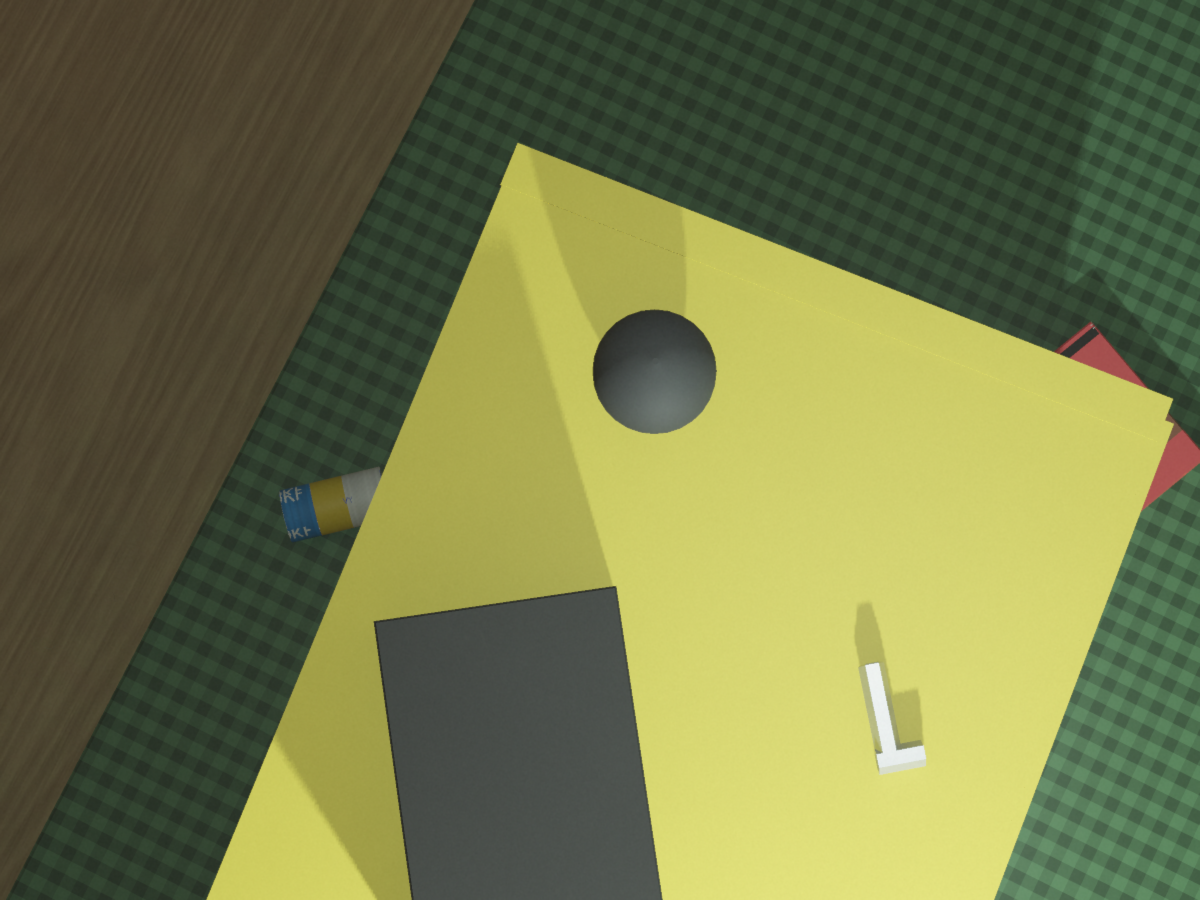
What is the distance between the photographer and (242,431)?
2138mm

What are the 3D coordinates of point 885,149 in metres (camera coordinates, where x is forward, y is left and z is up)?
(1.547, -0.142, 0.149)

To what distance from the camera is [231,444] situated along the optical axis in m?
2.137

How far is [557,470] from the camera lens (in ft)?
3.694

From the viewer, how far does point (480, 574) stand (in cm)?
112.1

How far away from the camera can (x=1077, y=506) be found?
3.687 feet

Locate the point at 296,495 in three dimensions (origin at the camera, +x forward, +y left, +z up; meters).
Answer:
(1.499, 0.146, -0.022)

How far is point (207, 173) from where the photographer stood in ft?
7.098

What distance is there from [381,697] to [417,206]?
1.566 feet

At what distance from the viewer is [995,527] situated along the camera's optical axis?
112.3 cm

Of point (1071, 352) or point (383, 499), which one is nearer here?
point (383, 499)

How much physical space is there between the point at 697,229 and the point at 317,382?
433mm

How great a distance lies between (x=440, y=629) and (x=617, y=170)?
510 mm

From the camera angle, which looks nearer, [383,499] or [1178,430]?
[383,499]

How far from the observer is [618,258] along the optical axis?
1137 mm

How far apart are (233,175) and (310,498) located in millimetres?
709

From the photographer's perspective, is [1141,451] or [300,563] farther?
[300,563]
